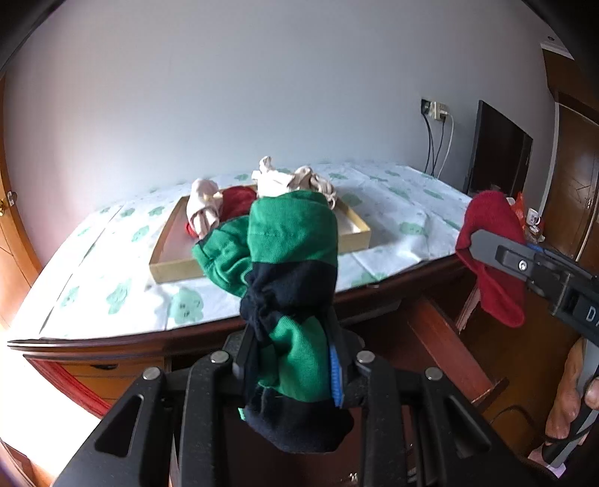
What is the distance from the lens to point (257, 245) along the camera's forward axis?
0.102 metres

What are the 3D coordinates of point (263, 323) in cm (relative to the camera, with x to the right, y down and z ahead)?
(-1.3, 2.9, 9.5)

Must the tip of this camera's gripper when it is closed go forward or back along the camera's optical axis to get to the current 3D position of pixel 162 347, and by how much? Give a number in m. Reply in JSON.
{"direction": "forward", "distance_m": 0.082}

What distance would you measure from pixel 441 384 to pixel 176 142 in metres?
0.770

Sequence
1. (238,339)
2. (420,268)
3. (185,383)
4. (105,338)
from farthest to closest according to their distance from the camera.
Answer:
1. (420,268)
2. (105,338)
3. (238,339)
4. (185,383)

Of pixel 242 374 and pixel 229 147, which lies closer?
pixel 242 374

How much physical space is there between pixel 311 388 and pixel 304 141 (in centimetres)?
75.2

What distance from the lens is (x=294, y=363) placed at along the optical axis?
0.085 meters

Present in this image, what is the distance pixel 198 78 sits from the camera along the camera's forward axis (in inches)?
18.96

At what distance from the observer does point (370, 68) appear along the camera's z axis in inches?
22.80

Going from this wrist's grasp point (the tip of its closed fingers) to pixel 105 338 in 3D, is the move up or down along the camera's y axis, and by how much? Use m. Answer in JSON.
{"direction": "down", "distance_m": 0.063}

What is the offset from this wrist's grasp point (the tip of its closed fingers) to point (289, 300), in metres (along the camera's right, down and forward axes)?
(-0.001, -0.016, -0.034)

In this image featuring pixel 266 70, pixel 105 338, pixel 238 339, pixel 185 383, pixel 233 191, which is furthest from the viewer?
pixel 266 70

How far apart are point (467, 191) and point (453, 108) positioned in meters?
0.427

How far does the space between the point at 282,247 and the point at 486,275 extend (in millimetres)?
114

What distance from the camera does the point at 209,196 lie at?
1.000ft

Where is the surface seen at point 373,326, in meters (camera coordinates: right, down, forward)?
(0.147, 0.127, 0.385)

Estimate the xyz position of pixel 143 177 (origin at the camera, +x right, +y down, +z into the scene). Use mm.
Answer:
(-484, -256, 597)

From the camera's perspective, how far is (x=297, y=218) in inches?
3.94

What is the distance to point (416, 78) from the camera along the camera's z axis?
62.2cm

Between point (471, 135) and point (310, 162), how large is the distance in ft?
3.230

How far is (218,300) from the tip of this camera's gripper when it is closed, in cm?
14.1

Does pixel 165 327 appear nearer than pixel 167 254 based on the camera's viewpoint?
Yes

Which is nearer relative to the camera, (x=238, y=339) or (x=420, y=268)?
(x=238, y=339)

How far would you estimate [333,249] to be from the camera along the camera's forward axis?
0.109 metres

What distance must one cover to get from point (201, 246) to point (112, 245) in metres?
0.397

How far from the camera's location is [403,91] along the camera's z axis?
0.652m
